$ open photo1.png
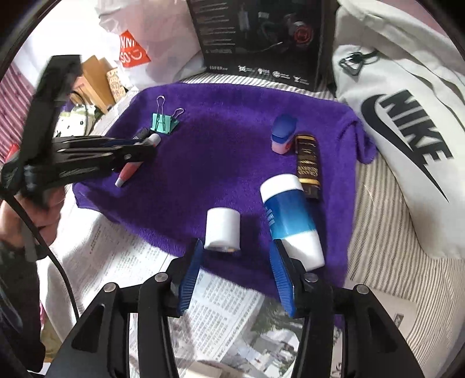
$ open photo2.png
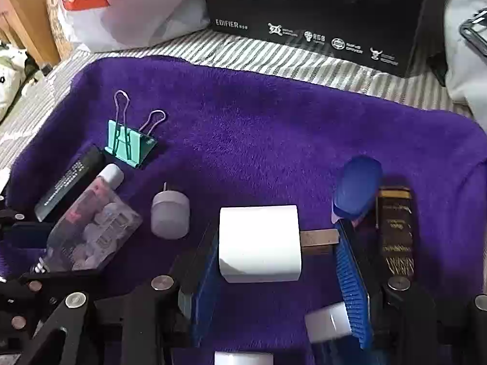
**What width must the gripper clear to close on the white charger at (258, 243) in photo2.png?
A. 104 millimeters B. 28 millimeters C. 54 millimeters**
B. 28 millimeters

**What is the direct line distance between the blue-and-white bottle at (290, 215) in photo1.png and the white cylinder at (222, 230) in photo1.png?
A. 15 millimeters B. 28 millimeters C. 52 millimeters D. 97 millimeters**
C. 52 millimeters

